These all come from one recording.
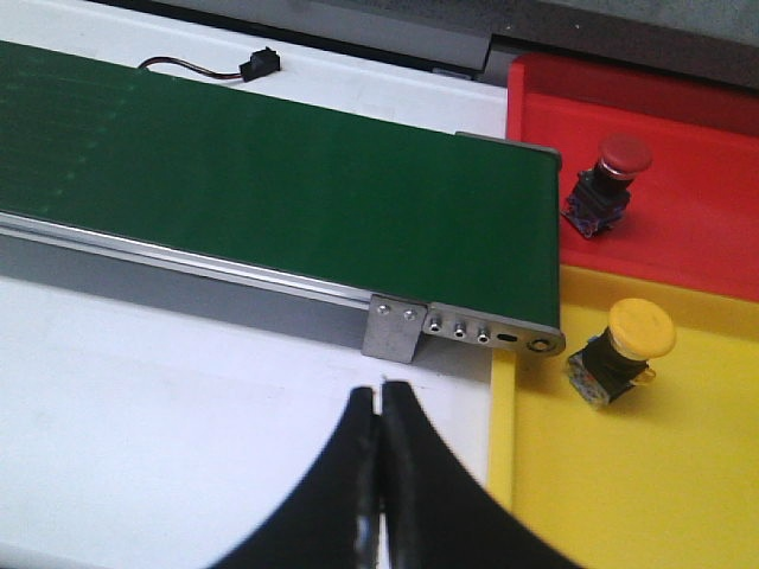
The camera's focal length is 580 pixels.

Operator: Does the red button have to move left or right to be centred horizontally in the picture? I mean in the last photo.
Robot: left
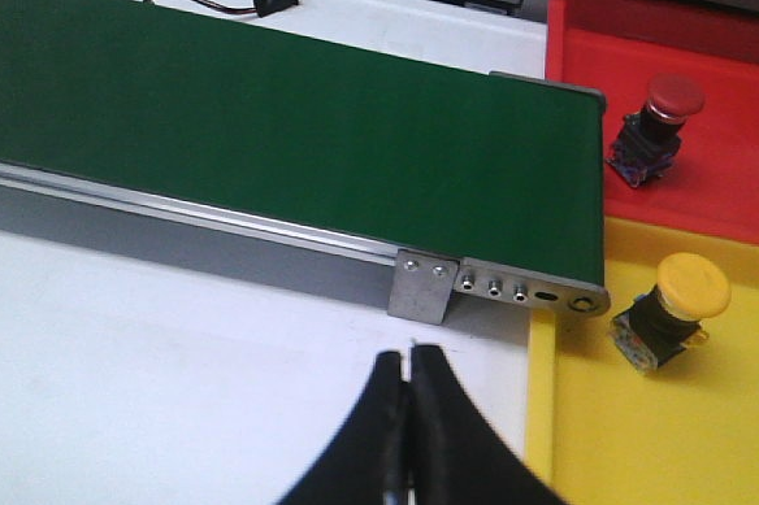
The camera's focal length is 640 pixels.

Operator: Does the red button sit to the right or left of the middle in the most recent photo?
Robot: right
